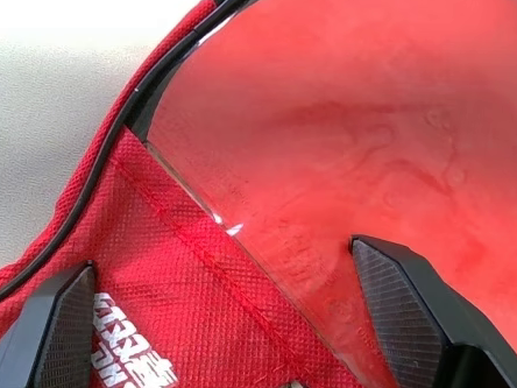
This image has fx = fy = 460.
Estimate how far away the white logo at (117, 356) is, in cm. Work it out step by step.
Real size ≈ 1.5 cm
Edges: (98, 375), (142, 334)
Apparent size = √((142 - 98)² + (375 - 334)²) = 60 px
Distance from the camera = focal length · real size / apparent size = 460 · 1.5 / 60 = 11.5 cm
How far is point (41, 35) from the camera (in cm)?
16.0
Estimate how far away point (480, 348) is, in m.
0.073
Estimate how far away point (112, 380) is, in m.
0.115
